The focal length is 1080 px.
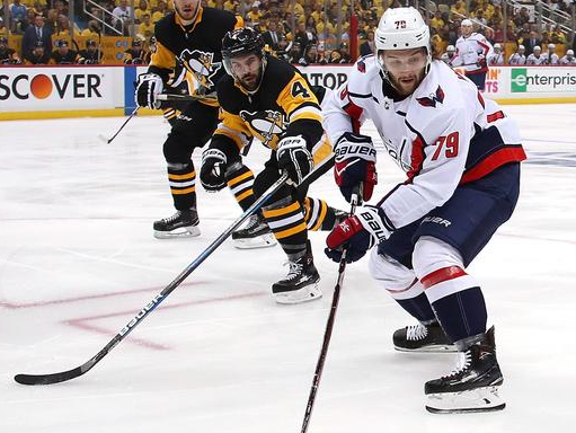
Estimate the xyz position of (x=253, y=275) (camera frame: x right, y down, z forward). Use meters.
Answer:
(-0.14, 0.24, 4.37)

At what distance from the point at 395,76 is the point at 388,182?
186 inches

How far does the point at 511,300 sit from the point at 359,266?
32.2 inches

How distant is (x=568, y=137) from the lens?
11.1 metres

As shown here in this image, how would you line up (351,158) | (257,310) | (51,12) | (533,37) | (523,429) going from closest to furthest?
(523,429) < (351,158) < (257,310) < (51,12) < (533,37)

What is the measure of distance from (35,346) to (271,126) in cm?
145

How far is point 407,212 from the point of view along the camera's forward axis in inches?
106

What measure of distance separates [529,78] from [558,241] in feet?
39.9

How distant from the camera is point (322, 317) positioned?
12.0 feet

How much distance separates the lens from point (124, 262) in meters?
4.61

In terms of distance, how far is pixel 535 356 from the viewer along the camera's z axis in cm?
313

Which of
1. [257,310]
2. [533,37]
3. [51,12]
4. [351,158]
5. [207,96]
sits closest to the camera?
[351,158]

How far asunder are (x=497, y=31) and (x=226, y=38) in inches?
557

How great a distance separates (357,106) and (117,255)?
2.04m

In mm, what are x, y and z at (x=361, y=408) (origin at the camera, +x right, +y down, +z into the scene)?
(179, 469, 2645)

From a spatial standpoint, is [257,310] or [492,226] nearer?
[492,226]

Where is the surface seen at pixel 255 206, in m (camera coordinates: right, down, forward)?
(-0.10, -0.03, 3.42)

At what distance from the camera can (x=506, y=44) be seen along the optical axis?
17320 mm

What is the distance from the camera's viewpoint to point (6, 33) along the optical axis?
12292 mm

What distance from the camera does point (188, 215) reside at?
17.2 ft

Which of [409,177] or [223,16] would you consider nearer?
[409,177]

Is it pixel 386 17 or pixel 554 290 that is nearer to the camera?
pixel 386 17

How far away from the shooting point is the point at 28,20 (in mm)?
12416
